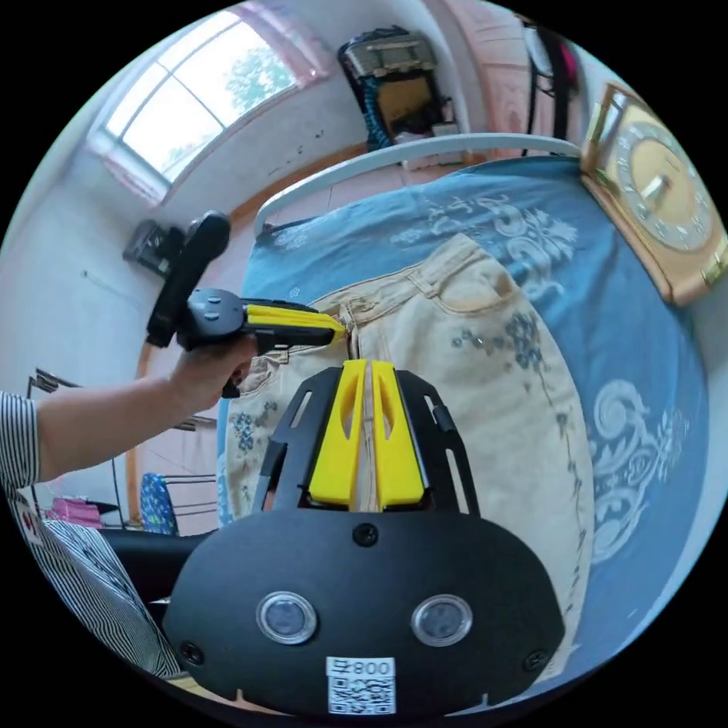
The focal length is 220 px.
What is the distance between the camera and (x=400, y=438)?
7.6 centimetres

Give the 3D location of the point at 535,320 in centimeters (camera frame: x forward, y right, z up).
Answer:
(18.5, 18.4, 4.8)

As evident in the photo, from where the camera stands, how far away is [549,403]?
6.56 inches

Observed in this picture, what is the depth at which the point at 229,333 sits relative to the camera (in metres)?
0.15

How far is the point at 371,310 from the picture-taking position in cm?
27.5

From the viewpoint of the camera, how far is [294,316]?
0.20 metres

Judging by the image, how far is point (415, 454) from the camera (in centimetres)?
7.1

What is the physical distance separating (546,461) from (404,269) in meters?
0.29

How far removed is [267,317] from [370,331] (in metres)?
0.13

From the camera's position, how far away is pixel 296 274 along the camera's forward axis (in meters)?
0.36

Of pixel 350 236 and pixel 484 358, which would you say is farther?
pixel 350 236

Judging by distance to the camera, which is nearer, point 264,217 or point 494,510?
point 494,510

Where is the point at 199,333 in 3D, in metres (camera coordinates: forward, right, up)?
(0.137, -0.127, 0.024)

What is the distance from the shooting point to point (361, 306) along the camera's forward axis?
28.2 cm

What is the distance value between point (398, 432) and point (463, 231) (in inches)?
12.94

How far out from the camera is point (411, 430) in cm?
7.8

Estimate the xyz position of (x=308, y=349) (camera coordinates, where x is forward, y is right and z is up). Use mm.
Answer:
(294, -77, 21)

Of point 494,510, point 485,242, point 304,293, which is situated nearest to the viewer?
point 494,510

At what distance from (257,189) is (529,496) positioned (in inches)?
119.50

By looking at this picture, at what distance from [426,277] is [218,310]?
0.24 meters

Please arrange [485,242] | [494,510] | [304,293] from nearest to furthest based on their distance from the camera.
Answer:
[494,510] < [485,242] < [304,293]

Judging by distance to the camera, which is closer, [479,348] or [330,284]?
[479,348]

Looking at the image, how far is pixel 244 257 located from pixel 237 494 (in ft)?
6.98
